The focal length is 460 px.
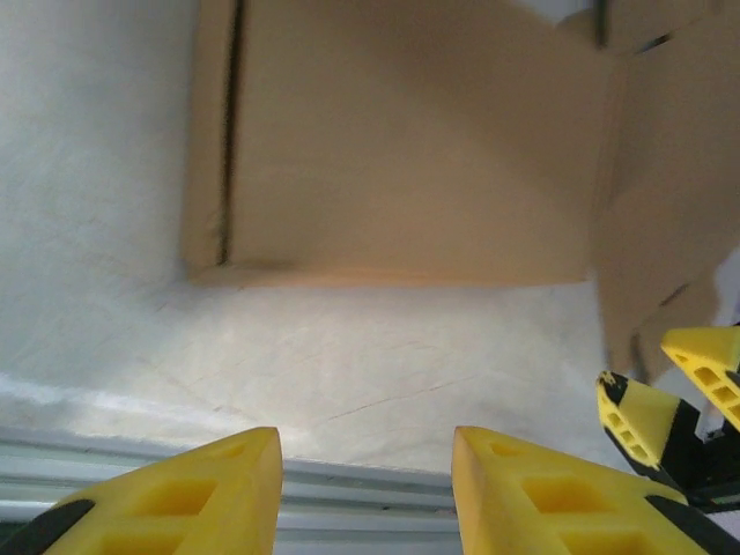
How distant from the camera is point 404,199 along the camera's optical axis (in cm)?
22.6

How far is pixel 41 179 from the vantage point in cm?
19.2

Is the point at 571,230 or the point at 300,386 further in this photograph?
the point at 571,230

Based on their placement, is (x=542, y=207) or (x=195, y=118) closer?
(x=195, y=118)

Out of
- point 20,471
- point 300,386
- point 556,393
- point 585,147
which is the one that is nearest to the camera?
point 20,471

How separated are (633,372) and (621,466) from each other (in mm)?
120

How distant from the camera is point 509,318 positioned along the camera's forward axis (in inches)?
14.84

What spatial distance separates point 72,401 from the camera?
0.21 meters

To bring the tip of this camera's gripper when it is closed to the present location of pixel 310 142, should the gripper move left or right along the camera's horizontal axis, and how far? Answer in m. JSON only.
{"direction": "left", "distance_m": 0.023}

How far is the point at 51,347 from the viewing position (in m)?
0.20

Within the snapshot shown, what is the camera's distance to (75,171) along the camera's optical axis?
198 millimetres

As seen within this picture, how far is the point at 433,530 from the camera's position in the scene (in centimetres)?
36.7

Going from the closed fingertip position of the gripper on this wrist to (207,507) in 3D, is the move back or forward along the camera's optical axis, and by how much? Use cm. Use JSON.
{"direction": "back", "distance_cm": 3.1}

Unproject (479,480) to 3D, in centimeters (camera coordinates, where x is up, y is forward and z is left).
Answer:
(-3.3, 7.4, -1.9)

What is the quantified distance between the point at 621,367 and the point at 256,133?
18.75 inches

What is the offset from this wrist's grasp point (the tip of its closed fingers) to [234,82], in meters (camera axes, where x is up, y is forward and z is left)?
(0.112, 0.083, 0.051)

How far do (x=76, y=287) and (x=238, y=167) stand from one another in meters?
0.10

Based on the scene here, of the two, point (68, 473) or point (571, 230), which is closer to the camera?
point (68, 473)

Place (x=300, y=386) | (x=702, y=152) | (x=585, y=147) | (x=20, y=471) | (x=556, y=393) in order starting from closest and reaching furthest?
(x=20, y=471), (x=300, y=386), (x=585, y=147), (x=556, y=393), (x=702, y=152)

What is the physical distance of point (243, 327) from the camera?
25.2 centimetres

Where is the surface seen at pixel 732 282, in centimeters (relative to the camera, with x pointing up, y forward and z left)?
(-0.5, 63.8, -52.5)

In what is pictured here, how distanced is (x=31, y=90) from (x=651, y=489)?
241 mm

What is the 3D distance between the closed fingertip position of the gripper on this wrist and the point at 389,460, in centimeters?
25.6

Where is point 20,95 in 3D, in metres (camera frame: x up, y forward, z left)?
(0.075, 0.184, 0.140)

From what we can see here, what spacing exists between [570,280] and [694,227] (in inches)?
13.06

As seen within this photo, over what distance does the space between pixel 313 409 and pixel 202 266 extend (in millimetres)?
135

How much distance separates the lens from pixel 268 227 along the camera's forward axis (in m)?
0.19
